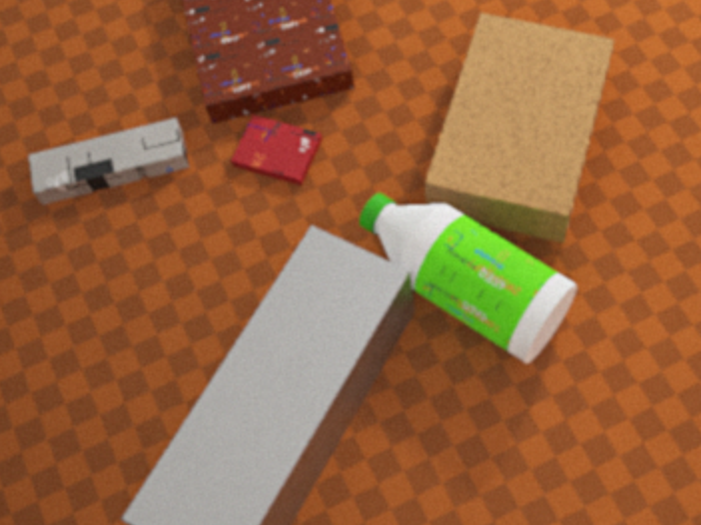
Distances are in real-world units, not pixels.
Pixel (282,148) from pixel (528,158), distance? 8.1in
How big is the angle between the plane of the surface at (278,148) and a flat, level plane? 0 degrees
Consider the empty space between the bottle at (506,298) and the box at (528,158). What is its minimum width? 0.5in
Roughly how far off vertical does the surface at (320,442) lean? 1 degree
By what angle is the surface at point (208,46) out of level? 0 degrees
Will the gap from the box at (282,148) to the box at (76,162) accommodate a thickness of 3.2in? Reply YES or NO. NO
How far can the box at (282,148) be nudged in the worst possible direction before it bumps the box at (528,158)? 4.1in
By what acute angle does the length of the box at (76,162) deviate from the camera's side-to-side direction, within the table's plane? 14 degrees
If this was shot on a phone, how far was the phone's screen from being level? 27 degrees
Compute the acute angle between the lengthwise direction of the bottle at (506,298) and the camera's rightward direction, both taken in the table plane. 38 degrees
